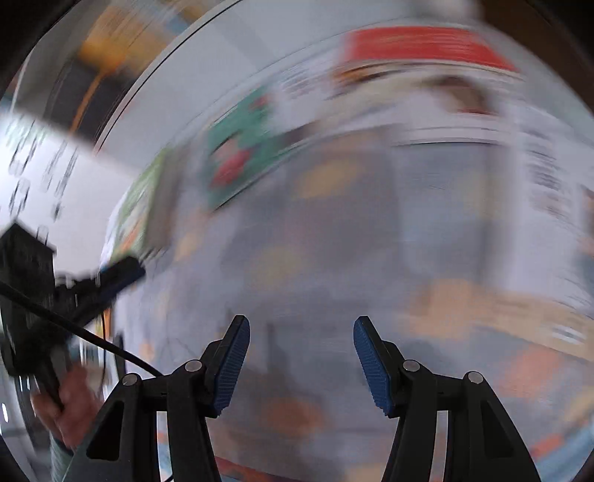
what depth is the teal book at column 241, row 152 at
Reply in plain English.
The camera sees the teal book at column 241, row 152 at a depth of 10.7 inches.
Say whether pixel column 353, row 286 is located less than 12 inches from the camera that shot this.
Yes
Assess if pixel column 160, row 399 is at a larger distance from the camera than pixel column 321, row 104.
No
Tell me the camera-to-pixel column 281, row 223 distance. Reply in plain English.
Pixel column 281, row 223 lies at roughly 8.4 inches from the camera.
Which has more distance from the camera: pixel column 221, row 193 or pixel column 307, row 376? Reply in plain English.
Comparing pixel column 307, row 376 with pixel column 221, row 193, the object at greater depth is pixel column 221, row 193.
